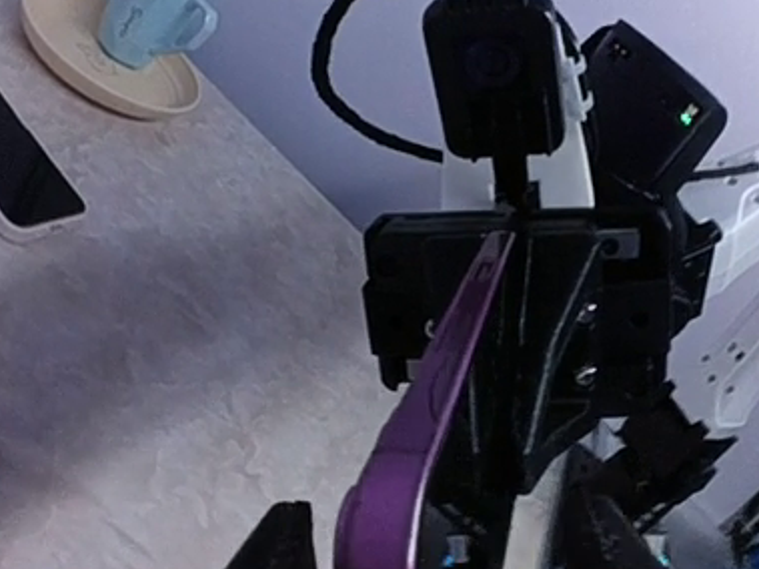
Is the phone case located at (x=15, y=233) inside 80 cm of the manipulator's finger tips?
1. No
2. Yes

2. Yes

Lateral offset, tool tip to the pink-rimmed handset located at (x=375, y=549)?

left 0.8 cm

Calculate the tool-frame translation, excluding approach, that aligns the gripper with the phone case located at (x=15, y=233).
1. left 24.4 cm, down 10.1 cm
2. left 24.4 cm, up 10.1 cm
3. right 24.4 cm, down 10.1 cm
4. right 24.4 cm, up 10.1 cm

1. left 24.4 cm, down 10.1 cm

